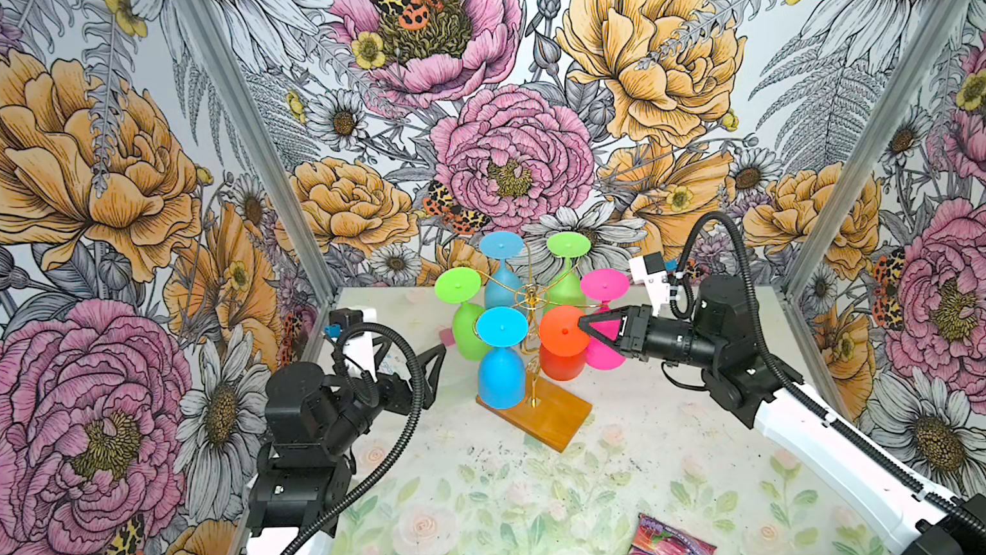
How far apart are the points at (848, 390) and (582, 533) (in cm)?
68.4
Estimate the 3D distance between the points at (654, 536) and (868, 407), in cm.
55.5
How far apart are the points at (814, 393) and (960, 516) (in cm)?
16.1
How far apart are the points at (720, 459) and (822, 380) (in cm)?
36.5
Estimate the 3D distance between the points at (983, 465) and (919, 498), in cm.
46.6
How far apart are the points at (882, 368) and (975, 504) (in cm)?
62.0
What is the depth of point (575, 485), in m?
0.917
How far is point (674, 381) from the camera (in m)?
0.639
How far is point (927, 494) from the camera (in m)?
0.440
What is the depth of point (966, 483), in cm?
78.2
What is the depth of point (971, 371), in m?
0.771
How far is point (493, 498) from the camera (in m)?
0.896
